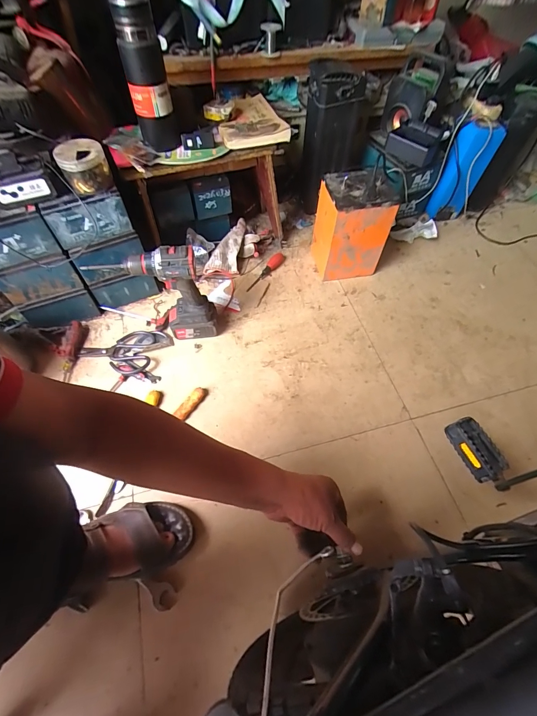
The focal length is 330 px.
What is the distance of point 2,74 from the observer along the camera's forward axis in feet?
1.971

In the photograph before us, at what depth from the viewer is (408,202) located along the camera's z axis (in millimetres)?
1050

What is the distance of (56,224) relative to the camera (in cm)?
65.9

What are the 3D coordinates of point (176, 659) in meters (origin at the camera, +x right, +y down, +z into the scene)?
(-0.145, 0.474, 0.522)

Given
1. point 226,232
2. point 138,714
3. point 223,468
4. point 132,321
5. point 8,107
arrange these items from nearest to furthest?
point 223,468 → point 138,714 → point 8,107 → point 132,321 → point 226,232

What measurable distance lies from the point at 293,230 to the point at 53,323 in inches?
29.11

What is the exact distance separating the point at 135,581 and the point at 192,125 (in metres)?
0.982

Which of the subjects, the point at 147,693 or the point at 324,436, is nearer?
the point at 147,693

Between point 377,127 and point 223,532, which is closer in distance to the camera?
point 223,532

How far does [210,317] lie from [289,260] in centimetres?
34.9

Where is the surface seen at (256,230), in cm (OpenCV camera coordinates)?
(-3.7, -41.4, 107.6)

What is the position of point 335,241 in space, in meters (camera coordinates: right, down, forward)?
(0.168, -0.291, 0.830)

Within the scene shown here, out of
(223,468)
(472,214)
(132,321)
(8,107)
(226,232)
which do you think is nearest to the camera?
(223,468)

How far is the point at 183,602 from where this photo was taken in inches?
22.08

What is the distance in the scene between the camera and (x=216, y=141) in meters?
0.782

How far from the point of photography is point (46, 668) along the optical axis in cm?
51.3

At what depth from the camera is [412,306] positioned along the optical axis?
915 millimetres

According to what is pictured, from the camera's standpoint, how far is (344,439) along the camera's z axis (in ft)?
2.341

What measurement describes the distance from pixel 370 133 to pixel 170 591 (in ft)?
4.335

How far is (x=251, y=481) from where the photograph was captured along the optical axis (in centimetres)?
39.5

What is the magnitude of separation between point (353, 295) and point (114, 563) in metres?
0.800

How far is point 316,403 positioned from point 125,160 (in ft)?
2.167

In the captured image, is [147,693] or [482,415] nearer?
[147,693]
